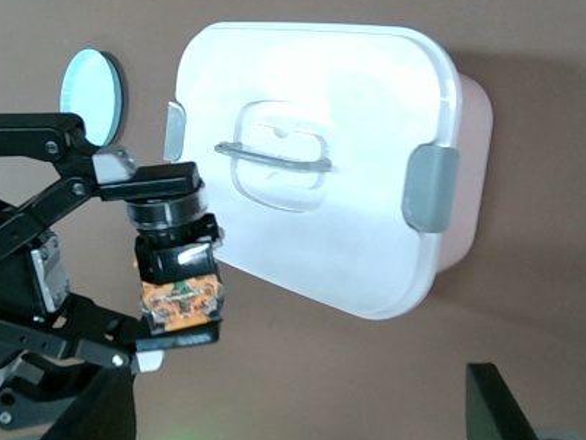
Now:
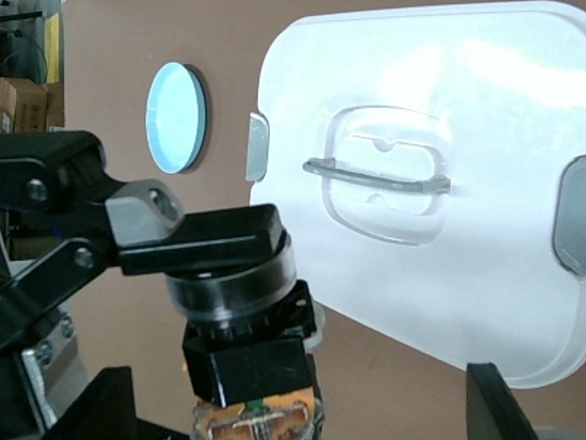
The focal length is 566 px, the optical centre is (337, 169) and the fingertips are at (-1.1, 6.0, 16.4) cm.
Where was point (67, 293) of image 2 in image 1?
[65, 212]
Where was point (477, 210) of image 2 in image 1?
[349, 184]
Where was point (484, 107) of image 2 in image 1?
[357, 105]
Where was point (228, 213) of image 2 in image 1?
[164, 166]
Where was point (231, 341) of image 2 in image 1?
[166, 244]
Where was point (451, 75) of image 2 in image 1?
[333, 79]
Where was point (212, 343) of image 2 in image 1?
[154, 245]
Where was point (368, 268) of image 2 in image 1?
[266, 231]
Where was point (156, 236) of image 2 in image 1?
[123, 178]
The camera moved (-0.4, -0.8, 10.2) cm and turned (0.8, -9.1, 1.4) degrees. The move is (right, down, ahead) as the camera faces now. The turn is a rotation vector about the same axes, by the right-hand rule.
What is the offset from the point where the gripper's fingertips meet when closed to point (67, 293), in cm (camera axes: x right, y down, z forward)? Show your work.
Same point in image 1: (65, 212)
Lens distortion: small
Corrected for the turn = (65, 212) rotated by (-0.8, 9.1, -1.4) degrees = (169, 222)
Parallax in x = 169 - 67 = 102 px
Pixels from centre = 169 - 337 = -168 px
Depth = (focal length * move right - pixels from centre * move ahead) / parallax = (566 * (-0.4) - (-168) * 10.2) / 102 = (-226.4 - (-1713.6)) / 102 = 1487.2 / 102 = 14.6 cm
Right of the camera = (x - centre x) * depth / focal length = (67 - 337) * 14.6 / 566 = -7.0 cm
Down from the camera = (y - centre y) * depth / focal length = (293 - 169) * 14.6 / 566 = 3.2 cm
From the fingertips = (right, down, depth) - fingertips = (-7.0, 3.2, 14.6) - (-1.1, 6.0, 16.4) = (-5.9, -2.8, -1.8) cm
Would the fingertips close on that exact spot? no
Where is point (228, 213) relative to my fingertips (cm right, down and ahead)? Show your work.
Same point in image 1: (164, 166)
Lens distortion: small
Corrected for the turn = (164, 166) rotated by (-0.8, 9.1, -1.4) degrees = (259, 177)
Parallax in y = 177 - 213 = -36 px
Pixels from centre = 177 - 169 = 8 px
Depth = (focal length * move down - pixels from centre * move ahead) / parallax = (566 * (-0.8) - 8 * 10.2) / (-36) = (-452.8 - 81.6) / (-36) = -534.4 / (-36) = 14.8 cm
Right of the camera = (x - centre x) * depth / focal length = (228 - 337) * 14.8 / 566 = -2.9 cm
Down from the camera = (y - centre y) * depth / focal length = (213 - 169) * 14.8 / 566 = 1.2 cm
From the fingertips = (right, down, depth) - fingertips = (-2.9, 1.2, 14.8) - (-1.1, 6.0, 16.4) = (-1.8, -4.8, -1.6) cm
Would the fingertips close on that exact spot? no
